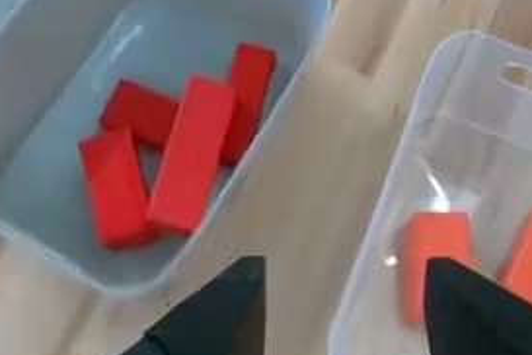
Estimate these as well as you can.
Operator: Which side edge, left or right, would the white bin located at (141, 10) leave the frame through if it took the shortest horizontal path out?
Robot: left
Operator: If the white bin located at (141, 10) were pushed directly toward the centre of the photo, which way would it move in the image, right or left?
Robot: right
